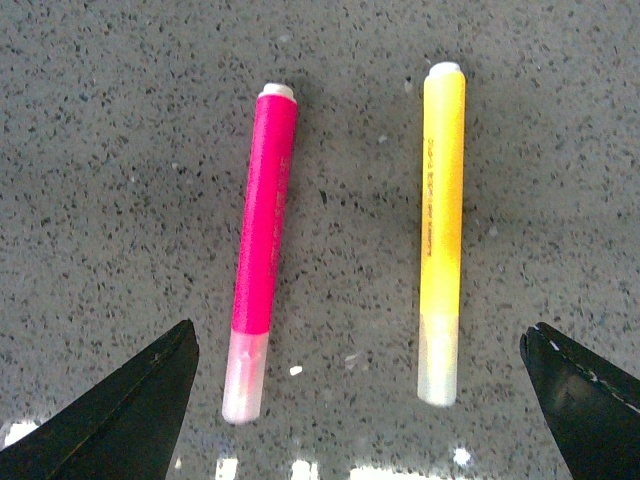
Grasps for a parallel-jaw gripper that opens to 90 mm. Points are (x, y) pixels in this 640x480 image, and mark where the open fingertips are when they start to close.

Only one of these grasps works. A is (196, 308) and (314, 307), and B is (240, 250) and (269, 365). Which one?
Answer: A

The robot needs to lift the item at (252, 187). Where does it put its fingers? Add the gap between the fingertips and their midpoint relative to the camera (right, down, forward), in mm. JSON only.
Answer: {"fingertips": [[214, 252], [307, 264]], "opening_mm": 38, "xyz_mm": [-24, 5, 160]}

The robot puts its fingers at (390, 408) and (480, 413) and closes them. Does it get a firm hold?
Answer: No

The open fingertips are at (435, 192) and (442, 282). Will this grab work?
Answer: No

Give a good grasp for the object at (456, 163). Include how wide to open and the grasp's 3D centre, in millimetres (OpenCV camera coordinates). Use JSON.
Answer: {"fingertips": [[393, 237], [485, 237]], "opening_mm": 36, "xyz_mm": [47, -3, 157]}

